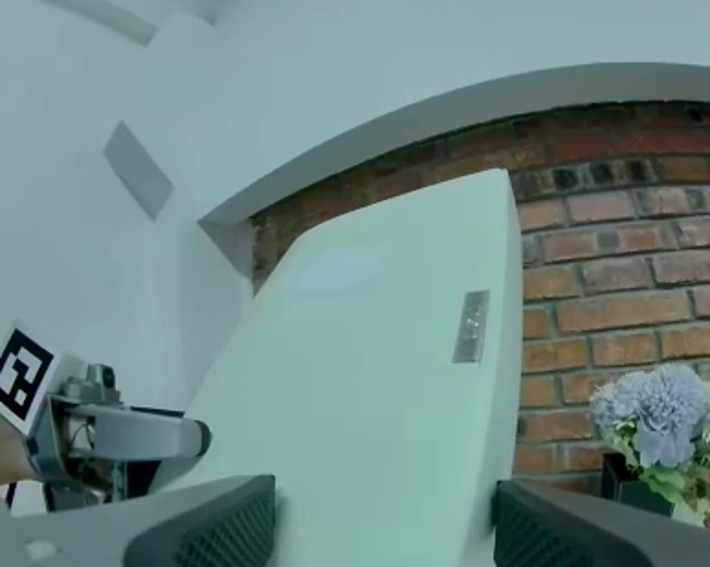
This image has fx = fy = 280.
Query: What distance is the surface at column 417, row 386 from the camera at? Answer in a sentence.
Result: The surface at column 417, row 386 has a depth from the camera of 90 mm.
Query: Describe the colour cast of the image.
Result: The image has a cool, slightly blue-green tint.
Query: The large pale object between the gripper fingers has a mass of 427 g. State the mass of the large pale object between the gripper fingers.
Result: The large pale object has a mass of 427 g.
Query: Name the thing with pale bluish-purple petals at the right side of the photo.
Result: Flowers
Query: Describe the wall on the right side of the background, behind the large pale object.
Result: It is a wall of reddish-brown bricks with visible mortar lines, set within a white surround.
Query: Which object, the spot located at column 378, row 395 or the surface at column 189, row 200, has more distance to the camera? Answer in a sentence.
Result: Of the spot located at column 378, row 395 and the surface at column 189, row 200, the more remote from the camera is the surface at column 189, row 200.
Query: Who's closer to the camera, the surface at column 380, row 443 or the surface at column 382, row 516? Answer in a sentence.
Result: The surface at column 380, row 443 and the surface at column 382, row 516 differ in depth, and the closer of them is the surface at column 382, row 516.
